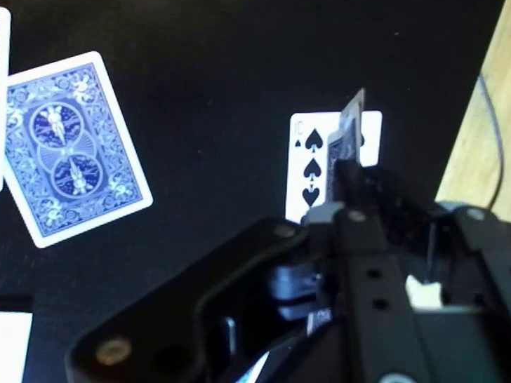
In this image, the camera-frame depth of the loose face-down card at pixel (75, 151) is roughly 10.5 inches.
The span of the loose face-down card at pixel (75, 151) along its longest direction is 3.5 inches.
